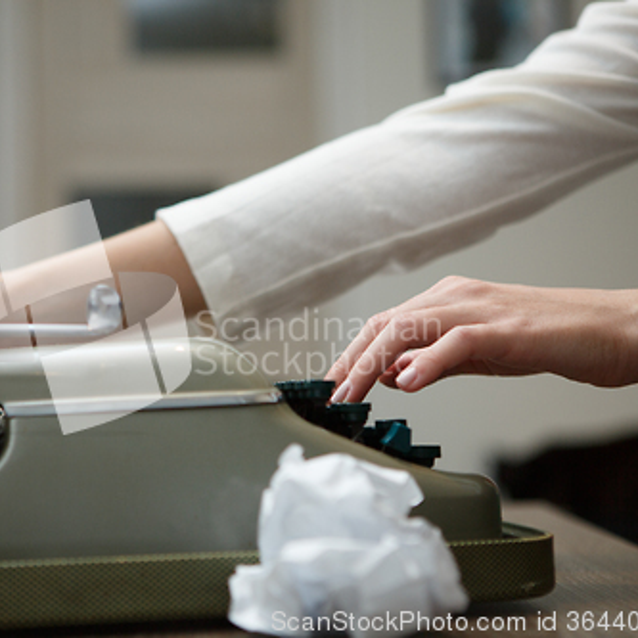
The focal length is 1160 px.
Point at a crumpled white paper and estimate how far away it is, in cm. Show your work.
Location: (343, 552)
Edges: (240, 566), (453, 558)
Apparent span = sqrt((453 - 240)**2 + (566 - 558)**2) = 213 px
True span ~ 8.0 cm
Depth = focal length * true span / apparent span = 1160 * 8.0 / 213 = 43.6 cm
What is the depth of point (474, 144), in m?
0.689
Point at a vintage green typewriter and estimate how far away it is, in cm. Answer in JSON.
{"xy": [79, 485], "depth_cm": 49.8}
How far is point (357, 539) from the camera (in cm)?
43.4
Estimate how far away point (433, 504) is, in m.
0.504
